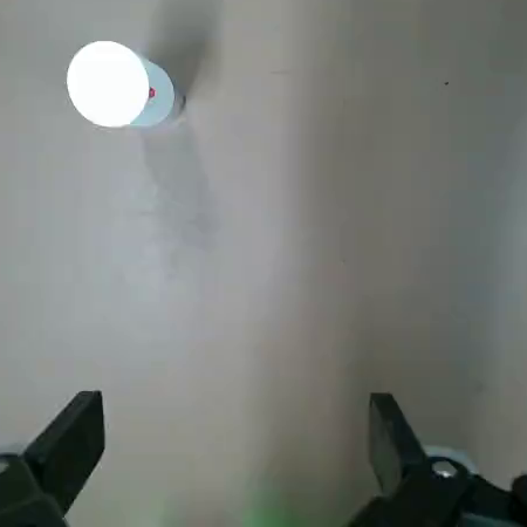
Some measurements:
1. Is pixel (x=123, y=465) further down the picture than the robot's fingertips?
yes
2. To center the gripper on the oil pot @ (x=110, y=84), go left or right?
left
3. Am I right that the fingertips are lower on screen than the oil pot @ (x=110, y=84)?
yes
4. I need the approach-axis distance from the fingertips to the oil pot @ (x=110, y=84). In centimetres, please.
18.9 centimetres
